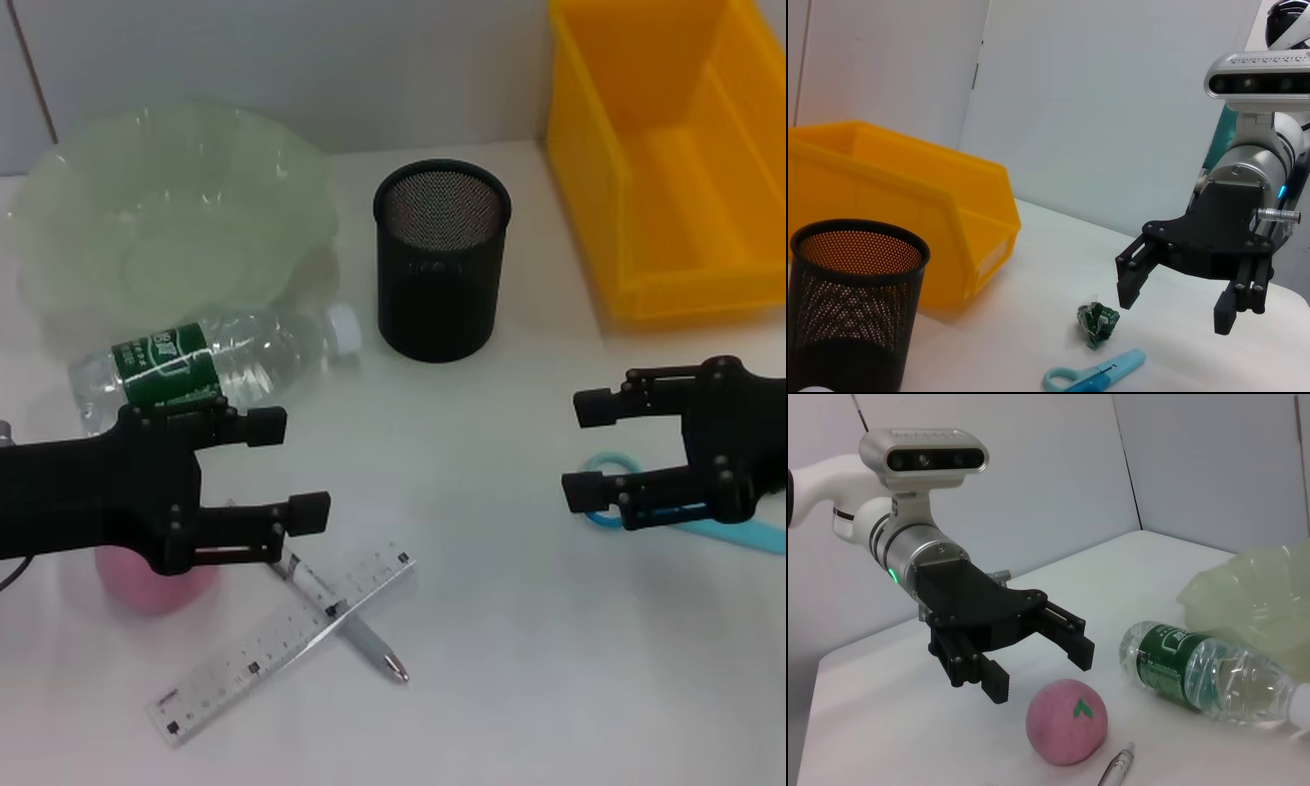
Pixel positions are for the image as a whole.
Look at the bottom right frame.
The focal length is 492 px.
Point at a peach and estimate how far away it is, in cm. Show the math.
Location: (1068, 721)
Edge pixels: (1036, 752), (1095, 693)
Size in the image = √((1095 - 1036)² + (752 - 693)²) = 83 px
Physical size ≈ 6.7 cm
Depth = focal length × physical size / size in the image = 492 × 6.7 / 83 = 39.7 cm
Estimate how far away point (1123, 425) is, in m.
0.865
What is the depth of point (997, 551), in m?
0.869
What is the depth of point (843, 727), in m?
0.568
